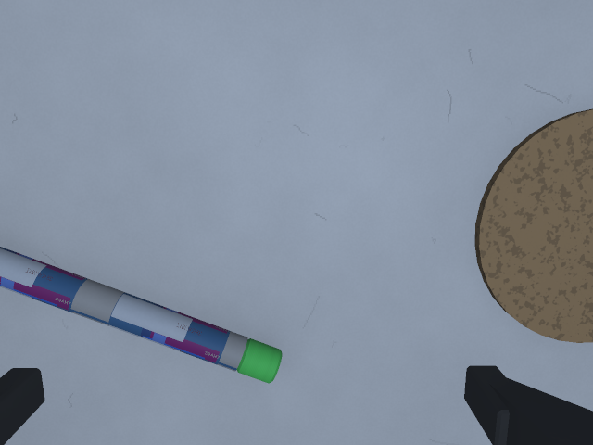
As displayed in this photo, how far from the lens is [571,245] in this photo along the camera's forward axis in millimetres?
162

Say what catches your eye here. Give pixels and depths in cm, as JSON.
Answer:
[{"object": "marker", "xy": [137, 316], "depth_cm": 15.6}]

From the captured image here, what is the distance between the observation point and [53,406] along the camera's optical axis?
0.575 ft

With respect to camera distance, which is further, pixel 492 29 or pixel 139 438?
pixel 139 438

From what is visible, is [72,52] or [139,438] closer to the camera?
[72,52]

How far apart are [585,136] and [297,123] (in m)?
0.102

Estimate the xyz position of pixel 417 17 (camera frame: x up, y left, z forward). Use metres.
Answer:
(0.071, -0.042, 0.150)

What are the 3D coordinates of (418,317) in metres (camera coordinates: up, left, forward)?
(-0.037, -0.048, 0.171)

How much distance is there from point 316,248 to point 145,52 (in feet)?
0.304

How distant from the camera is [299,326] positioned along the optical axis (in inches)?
6.71

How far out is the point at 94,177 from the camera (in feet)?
0.519

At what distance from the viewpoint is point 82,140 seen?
0.156 meters

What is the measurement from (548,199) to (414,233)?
0.049 meters

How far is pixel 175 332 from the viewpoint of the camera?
15.7cm

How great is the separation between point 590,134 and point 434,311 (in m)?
0.085

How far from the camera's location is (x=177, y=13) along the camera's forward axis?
14.8 centimetres

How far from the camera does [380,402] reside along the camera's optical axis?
0.177 m
